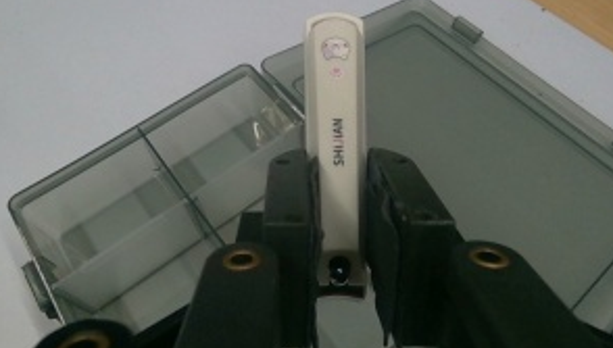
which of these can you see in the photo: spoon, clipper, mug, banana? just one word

clipper

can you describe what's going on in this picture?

a black two-fingered gripper is holding a pale nail clipper with a small cartoon sticker or print and some lettering on it. behind it, a smoky see-through plastic case with dividers sits on a light surface. a bit of wood-coloured surface shows in the top right corner.

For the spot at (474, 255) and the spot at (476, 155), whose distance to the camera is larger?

The spot at (476, 155) is the farther one.

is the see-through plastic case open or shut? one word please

open

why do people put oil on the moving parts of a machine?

oil cuts down friction so the parts move smoothly and wear out more slowly.

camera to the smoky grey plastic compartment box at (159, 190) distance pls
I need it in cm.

It's 24.2 centimeters away.

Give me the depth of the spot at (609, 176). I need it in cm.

It's 24.2 centimeters away.

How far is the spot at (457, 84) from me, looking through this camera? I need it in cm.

I'd say 27.1 centimeters.

